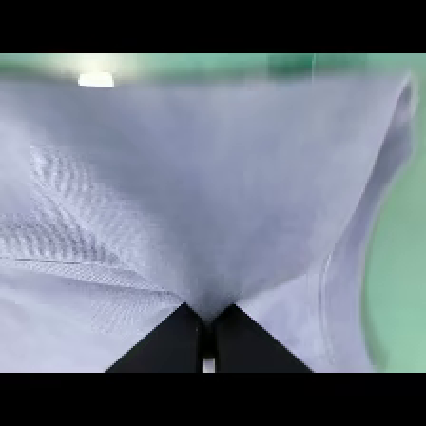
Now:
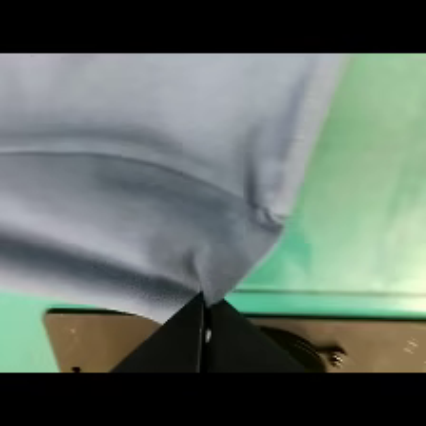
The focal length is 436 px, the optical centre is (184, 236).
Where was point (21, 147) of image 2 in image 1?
out of view
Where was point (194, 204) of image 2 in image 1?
out of view
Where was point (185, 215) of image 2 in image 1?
out of view
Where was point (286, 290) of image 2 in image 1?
out of view
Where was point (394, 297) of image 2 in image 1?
out of view
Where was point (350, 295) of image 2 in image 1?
out of view
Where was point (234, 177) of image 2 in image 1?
out of view
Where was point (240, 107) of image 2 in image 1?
out of view
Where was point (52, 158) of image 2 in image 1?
out of view
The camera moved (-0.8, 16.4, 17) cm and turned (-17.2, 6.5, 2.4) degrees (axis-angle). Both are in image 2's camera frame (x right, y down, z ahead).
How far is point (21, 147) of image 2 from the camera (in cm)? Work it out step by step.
Match in image 1: out of view, so can't triangulate
Depth ~ 21.4 cm
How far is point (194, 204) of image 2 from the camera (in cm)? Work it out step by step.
Match in image 1: out of view, so can't triangulate
Depth ~ 22.7 cm
